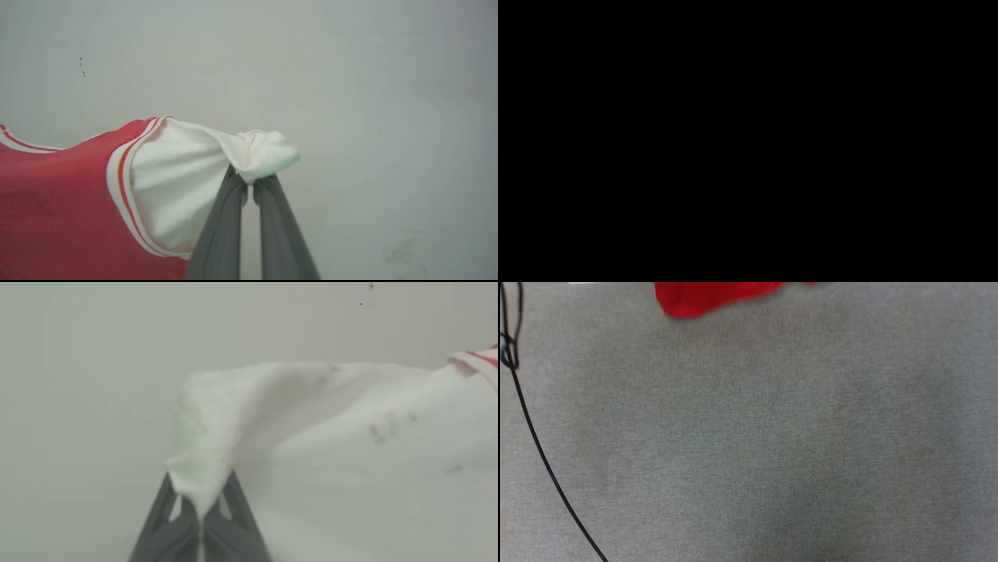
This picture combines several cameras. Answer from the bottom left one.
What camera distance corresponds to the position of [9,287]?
1.082ft

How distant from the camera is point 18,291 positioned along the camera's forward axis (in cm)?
33.2

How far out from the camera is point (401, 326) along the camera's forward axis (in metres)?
0.42

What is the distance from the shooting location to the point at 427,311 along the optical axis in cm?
41.3

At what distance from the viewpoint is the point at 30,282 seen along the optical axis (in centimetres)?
33.4

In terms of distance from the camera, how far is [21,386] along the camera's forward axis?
33.7cm

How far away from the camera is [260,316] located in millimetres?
390

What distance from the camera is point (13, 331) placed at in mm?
333
